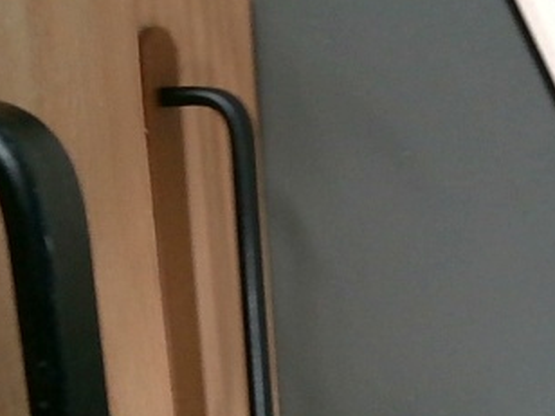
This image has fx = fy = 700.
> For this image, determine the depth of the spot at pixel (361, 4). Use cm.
36.2 cm
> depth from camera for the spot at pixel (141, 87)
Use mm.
240 mm
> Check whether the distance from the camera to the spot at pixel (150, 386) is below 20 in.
Yes
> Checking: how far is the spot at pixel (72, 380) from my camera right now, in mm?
114 mm
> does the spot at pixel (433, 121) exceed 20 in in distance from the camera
No
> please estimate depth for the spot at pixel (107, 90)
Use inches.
8.3 in
